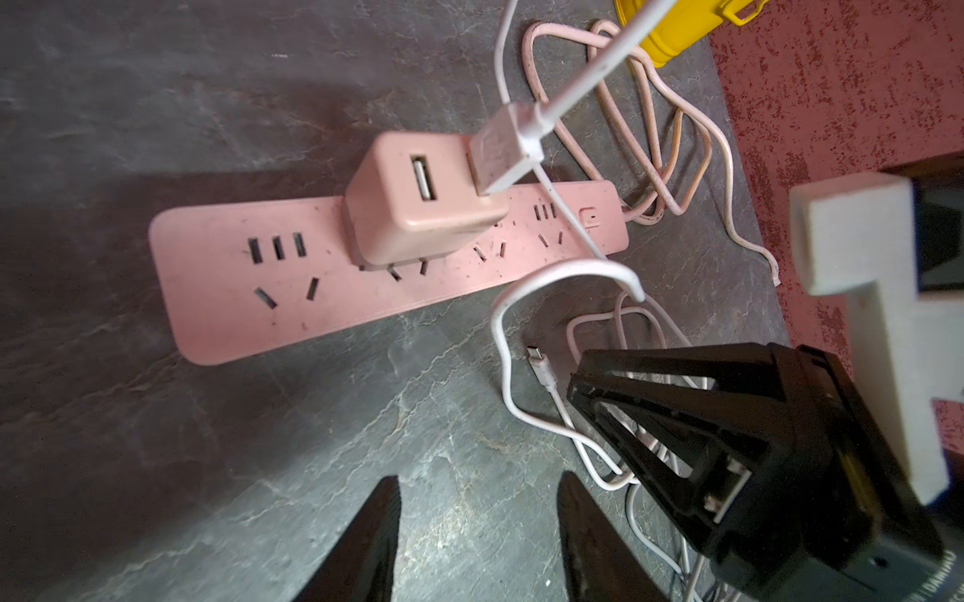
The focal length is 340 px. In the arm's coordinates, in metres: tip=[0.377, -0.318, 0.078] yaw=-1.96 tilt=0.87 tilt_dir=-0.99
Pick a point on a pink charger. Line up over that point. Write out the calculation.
Pink charger: pixel (417, 209)
Where the gripper would land: (395, 449)
Error right in the image ≈ -0.025 m (measured parallel to the ground, though from here the point appears right of the landing spot)
Error up in the image ≈ 0.069 m
Image right, in the arm's axes = (cos(yaw), sin(yaw)) = (cos(-1.96), sin(-1.96)) = (-0.379, -0.925)
Image up, in the arm's axes = (-sin(yaw), cos(yaw)) = (0.925, -0.379)
Move = error right · image right + error up · image up = -0.025 · (-0.379, -0.925) + 0.069 · (0.925, -0.379) = (0.073, -0.003) m
Target = tip + move = (0.377, -0.318) + (0.073, -0.003) = (0.450, -0.321) m
Distance to move = √(0.073² + (-0.003)²) = 0.073 m
Lined up to begin with (within 0.02 m)? 0.073 ≥ 0.02, so no
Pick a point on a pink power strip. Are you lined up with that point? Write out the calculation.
Pink power strip: pixel (292, 292)
Where the gripper would land: (395, 449)
Error right in the image ≈ -0.048 m
Error up in the image ≈ 0.055 m
Image right, in the arm's axes = (cos(yaw), sin(yaw)) = (cos(-1.96), sin(-1.96)) = (-0.379, -0.925)
Image up, in the arm's axes = (-sin(yaw), cos(yaw)) = (0.925, -0.379)
Move = error right · image right + error up · image up = -0.048 · (-0.379, -0.925) + 0.055 · (0.925, -0.379) = (0.069, 0.024) m
Target = tip + move = (0.377, -0.318) + (0.069, 0.024) = (0.446, -0.294) m
Distance to move = √(0.069² + 0.024²) = 0.073 m
Lined up (within 0.02 m)? 0.073 ≥ 0.02, so no
